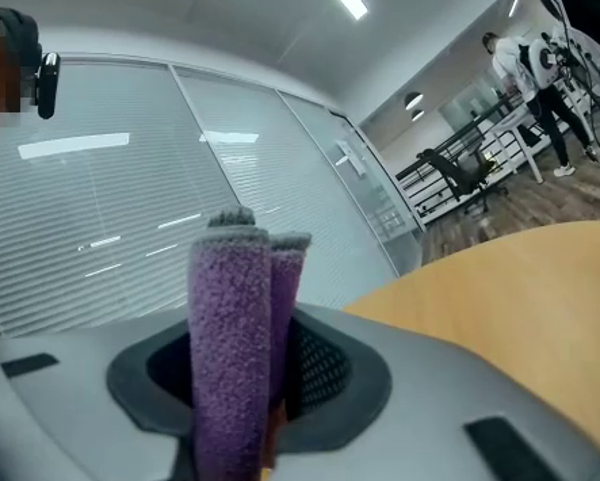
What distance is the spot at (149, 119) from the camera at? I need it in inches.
Depth: 25.5 in.
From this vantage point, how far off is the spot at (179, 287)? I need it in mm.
About 573 mm from the camera.
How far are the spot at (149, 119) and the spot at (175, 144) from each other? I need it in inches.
roughly 7.3 in
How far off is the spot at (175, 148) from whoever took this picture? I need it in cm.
Depth: 70.4 cm.
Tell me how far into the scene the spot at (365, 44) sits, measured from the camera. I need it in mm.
Roughly 2522 mm from the viewpoint.
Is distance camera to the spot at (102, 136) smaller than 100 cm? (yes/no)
Yes.
